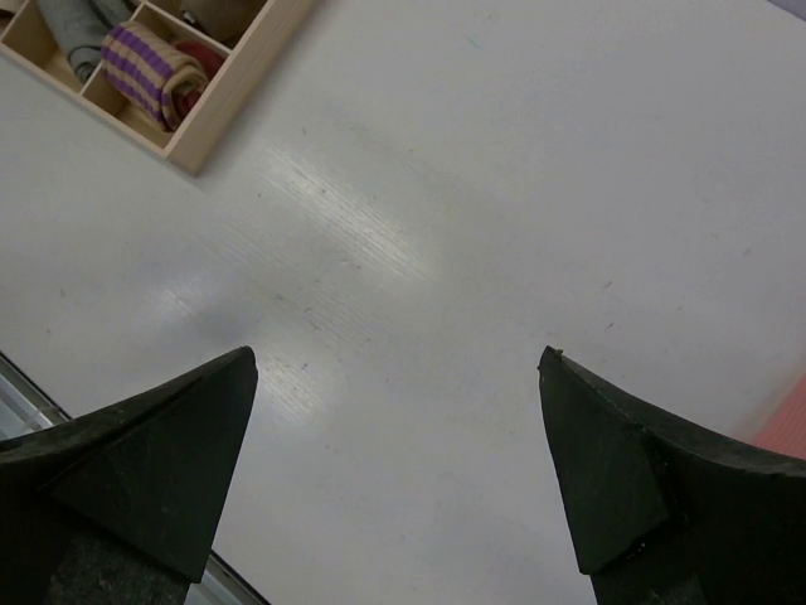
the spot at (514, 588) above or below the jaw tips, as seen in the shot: below
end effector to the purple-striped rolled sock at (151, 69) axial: 35.5 cm
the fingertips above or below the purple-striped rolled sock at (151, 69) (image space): below
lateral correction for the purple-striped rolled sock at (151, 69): left
